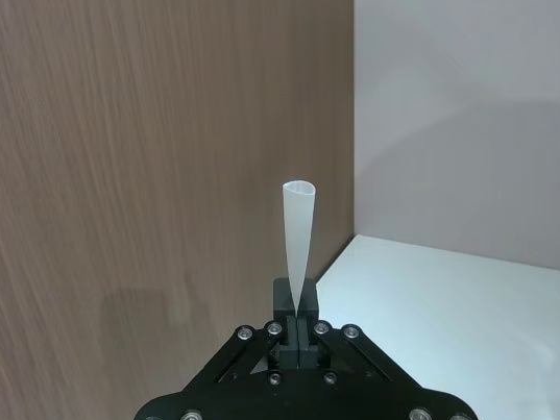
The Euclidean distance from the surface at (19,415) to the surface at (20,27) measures 230 millimetres.
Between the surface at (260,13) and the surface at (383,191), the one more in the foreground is the surface at (260,13).
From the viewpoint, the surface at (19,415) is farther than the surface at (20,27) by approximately 36 millimetres.
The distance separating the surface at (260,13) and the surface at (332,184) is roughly 307 millimetres.
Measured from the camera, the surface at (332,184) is 649 millimetres away.
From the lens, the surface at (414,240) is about 735 millimetres away.
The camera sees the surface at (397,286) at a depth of 630 millimetres.
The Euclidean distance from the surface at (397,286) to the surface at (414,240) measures 136 millimetres.
